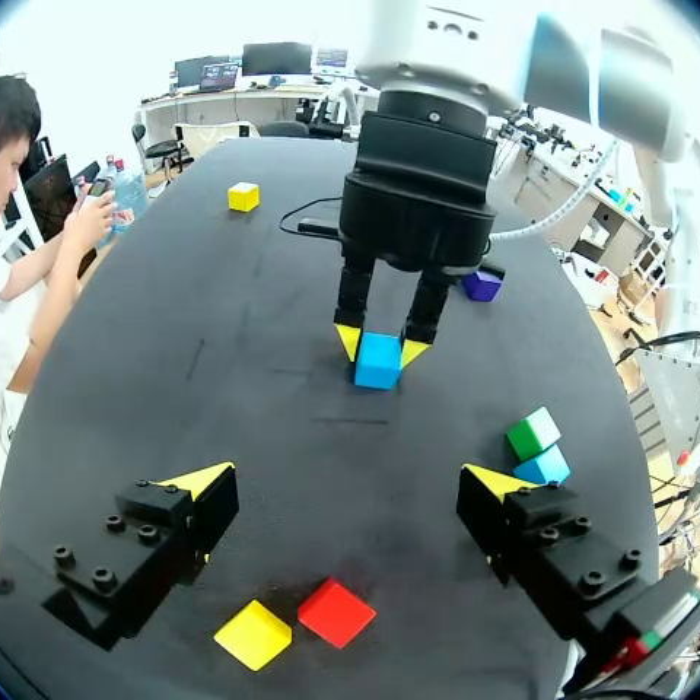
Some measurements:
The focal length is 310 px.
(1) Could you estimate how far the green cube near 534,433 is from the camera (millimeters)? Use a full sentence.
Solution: The estimated depth of the green cube near 534,433 from the camera is 201 millimeters.
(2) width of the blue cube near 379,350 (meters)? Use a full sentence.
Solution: The estimated width of the blue cube near 379,350 is 0.031 meters.
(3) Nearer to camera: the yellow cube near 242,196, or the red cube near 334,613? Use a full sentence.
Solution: When the yellow cube near 242,196 and the red cube near 334,613 are compared by distance to the camera, the closer is the red cube.
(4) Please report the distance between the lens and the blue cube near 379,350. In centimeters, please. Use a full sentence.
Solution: Relative to the camera, the blue cube near 379,350 sits at a depth of 22.8 centimeters.
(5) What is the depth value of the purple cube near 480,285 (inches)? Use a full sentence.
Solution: The purple cube near 480,285 has a depth from the camera of 11.8 inches.
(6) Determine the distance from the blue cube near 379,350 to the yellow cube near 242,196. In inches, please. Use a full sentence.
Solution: The 3D distance between the blue cube near 379,350 and the yellow cube near 242,196 comes to 11.1 inches.
